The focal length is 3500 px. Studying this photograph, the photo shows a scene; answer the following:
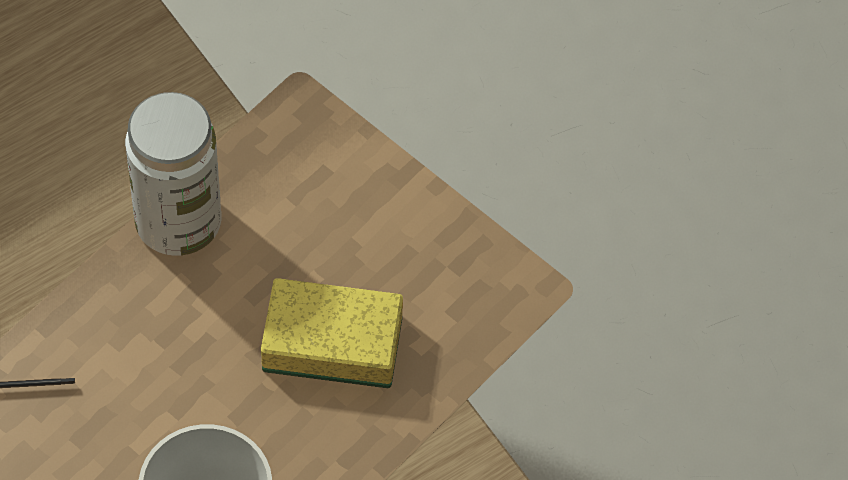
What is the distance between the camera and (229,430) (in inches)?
92.88

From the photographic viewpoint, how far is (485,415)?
3.344 metres

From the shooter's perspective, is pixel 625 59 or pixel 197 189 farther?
pixel 625 59

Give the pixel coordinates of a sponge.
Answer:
[332, 333]

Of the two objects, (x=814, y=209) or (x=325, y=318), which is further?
(x=814, y=209)

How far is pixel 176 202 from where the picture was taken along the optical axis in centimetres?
245.8

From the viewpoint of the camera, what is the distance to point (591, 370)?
3.369m

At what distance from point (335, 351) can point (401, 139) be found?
1050mm

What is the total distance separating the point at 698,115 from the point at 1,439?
1.227m

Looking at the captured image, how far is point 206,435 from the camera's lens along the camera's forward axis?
93.16 inches

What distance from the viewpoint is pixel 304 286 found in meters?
2.483

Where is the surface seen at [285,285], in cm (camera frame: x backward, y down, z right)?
(-248.3, 3.2, -9.8)

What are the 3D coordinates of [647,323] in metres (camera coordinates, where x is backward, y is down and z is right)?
(-3.395, 0.081, 0.217)

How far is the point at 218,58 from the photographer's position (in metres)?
3.536

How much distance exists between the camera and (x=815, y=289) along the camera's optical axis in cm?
341.6

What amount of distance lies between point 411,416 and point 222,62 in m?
1.122

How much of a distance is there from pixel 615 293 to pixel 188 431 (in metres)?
1.109

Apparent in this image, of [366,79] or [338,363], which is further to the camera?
[366,79]
